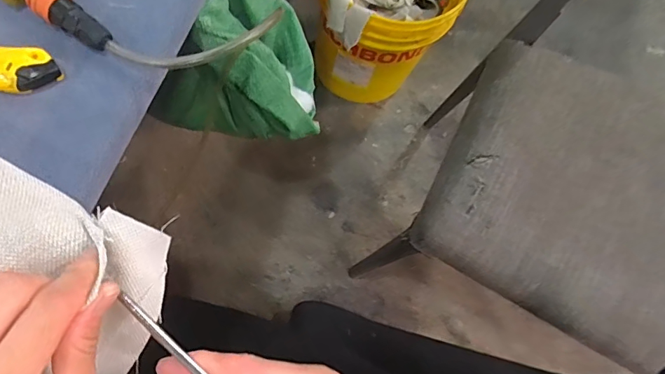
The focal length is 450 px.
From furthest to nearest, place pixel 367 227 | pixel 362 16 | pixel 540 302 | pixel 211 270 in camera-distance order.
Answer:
1. pixel 367 227
2. pixel 211 270
3. pixel 362 16
4. pixel 540 302

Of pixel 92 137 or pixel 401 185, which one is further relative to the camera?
pixel 401 185

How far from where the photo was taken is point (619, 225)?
0.729m

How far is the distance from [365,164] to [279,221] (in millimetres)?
278

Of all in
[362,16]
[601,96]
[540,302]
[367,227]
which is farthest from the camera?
[367,227]

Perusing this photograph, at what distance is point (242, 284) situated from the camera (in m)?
1.046

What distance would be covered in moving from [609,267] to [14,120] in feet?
2.394

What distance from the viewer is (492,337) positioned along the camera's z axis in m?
1.106

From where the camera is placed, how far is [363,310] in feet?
3.574

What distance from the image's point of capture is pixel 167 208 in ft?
3.402

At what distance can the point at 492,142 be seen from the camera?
28.55 inches

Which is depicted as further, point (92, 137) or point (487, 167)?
point (487, 167)

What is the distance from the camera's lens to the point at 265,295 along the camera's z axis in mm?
1036

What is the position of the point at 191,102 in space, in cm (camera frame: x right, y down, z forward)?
(-20.8, -12.4, 62.7)

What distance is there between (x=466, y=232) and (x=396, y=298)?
473 millimetres

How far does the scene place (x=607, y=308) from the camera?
0.670 meters

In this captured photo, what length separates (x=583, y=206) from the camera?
2.345 feet

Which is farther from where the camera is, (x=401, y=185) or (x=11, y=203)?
(x=401, y=185)

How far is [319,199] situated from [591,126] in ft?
2.022

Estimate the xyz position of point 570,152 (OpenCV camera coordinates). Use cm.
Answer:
(35.7, -5.6, 74.5)

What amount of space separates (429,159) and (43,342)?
1133mm

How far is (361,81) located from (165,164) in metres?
0.551

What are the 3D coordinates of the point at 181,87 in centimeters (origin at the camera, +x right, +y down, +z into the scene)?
(-21.4, -14.0, 59.9)
